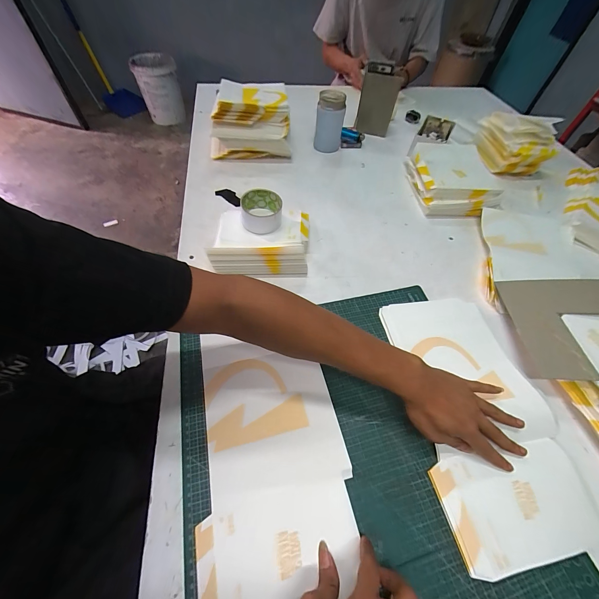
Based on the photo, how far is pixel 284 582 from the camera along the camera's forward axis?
0.281 meters

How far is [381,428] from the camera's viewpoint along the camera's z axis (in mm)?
379

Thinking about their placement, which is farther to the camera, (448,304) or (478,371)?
(448,304)

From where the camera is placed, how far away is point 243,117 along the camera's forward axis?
2.338 feet

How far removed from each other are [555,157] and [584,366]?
787 millimetres

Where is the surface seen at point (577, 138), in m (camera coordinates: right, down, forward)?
(1.616, -0.935, 1.564)

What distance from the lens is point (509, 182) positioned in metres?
0.782

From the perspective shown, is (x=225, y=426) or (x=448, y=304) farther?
(x=448, y=304)

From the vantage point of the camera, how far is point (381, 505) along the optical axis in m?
0.328

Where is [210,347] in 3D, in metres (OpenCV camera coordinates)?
(-0.139, 0.075, 0.420)

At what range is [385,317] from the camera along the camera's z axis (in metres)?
0.482

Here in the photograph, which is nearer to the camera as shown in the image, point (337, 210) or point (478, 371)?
point (478, 371)

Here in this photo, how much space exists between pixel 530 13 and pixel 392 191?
7.535 ft

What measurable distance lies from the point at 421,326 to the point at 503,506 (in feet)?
0.833

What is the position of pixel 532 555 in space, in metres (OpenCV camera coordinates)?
(0.265, 0.290, 0.305)

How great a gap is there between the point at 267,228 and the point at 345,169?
0.367 m

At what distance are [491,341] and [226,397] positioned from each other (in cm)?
45.0

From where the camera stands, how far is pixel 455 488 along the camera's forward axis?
33.4cm

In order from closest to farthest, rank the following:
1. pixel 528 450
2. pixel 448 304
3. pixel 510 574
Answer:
pixel 510 574 → pixel 528 450 → pixel 448 304

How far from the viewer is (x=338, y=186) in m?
0.730

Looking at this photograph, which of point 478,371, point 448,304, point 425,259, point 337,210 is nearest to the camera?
point 478,371

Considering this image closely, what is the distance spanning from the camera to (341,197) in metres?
0.699

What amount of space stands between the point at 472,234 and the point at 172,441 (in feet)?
2.324
